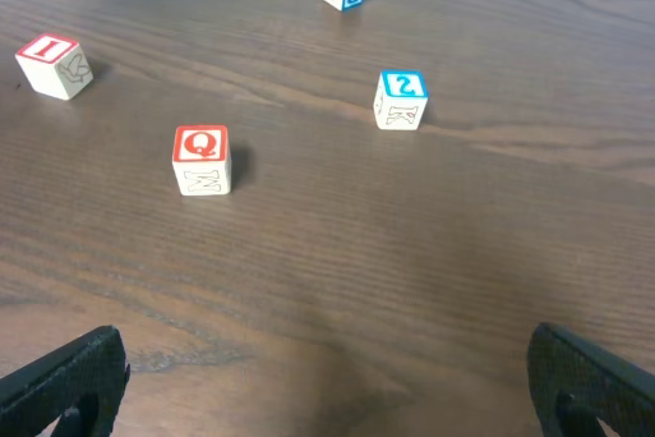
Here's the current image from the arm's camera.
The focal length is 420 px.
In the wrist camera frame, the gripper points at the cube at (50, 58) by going up.
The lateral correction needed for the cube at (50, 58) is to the left.
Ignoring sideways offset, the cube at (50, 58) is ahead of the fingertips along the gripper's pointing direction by 8.7 inches.
